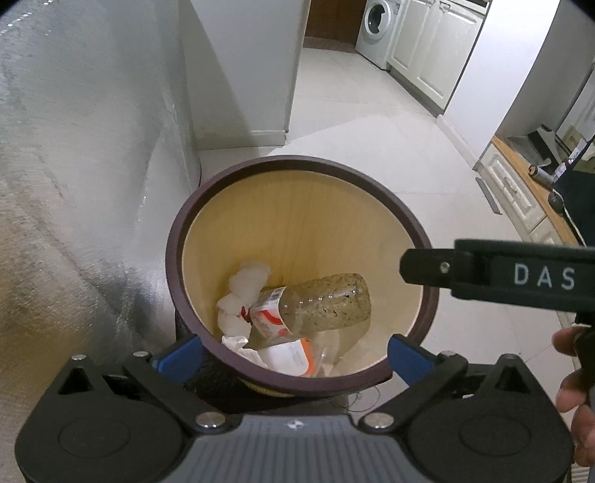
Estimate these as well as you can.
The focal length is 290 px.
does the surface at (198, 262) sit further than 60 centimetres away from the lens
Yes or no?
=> no
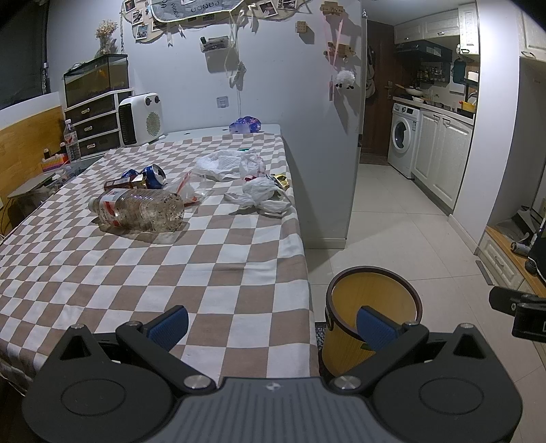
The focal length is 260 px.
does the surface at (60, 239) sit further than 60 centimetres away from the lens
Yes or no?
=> no
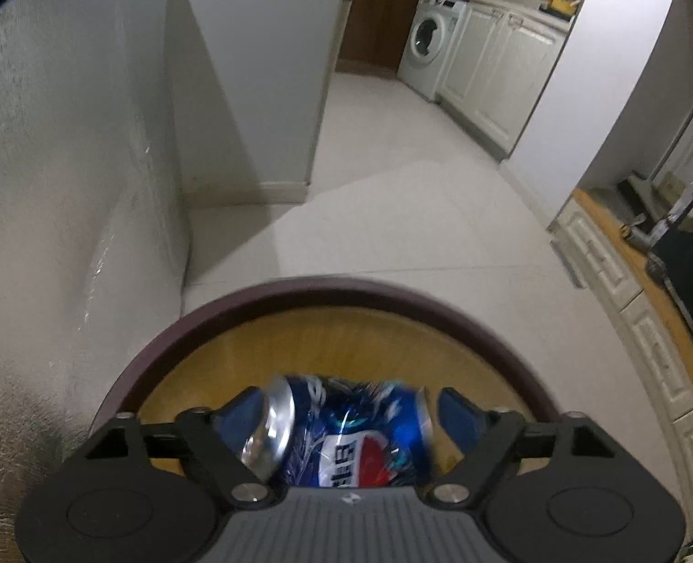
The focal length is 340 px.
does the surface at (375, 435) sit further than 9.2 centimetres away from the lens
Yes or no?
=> yes
